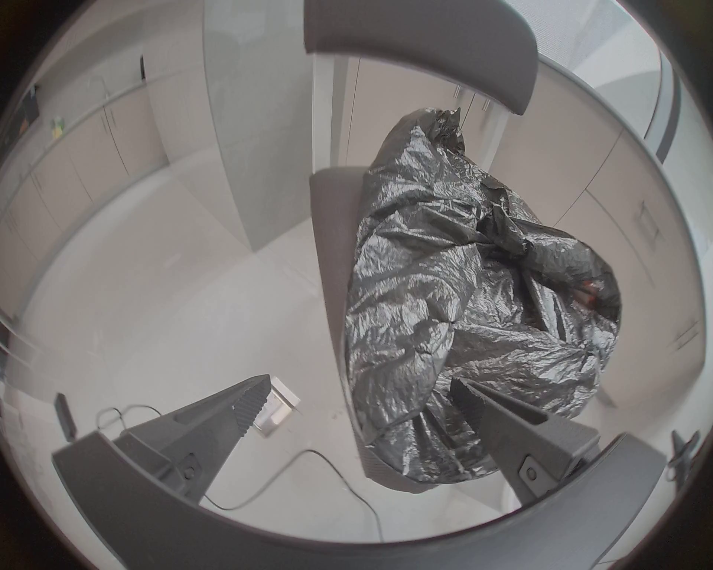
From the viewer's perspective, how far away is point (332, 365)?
530mm

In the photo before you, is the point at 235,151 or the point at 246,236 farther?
the point at 246,236

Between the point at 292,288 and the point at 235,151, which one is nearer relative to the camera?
the point at 235,151

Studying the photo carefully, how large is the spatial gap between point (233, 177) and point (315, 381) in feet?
1.994

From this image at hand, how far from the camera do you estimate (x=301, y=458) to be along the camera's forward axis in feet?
1.228

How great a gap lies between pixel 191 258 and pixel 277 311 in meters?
0.473

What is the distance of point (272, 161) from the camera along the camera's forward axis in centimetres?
49.4

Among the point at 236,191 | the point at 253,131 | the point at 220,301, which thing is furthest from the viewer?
the point at 220,301

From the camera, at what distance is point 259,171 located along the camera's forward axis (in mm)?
480

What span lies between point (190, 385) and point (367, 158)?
3.170ft

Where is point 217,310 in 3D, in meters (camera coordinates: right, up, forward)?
(-0.457, -0.081, 0.552)

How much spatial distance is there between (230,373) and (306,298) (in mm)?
332

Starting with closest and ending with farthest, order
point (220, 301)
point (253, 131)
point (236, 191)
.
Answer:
point (253, 131), point (236, 191), point (220, 301)

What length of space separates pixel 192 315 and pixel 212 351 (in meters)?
0.158

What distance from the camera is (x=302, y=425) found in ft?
1.395

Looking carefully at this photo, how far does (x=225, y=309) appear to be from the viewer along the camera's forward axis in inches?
22.06

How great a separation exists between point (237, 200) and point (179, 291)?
413 mm

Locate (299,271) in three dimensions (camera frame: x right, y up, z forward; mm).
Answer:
(-207, 54, 694)

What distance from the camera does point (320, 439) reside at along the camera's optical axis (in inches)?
16.17

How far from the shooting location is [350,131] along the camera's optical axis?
0.614 m

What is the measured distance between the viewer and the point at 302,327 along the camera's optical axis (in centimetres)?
58.0

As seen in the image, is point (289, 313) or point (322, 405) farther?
point (289, 313)

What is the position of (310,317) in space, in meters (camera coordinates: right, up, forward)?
(-0.146, -0.101, 0.602)
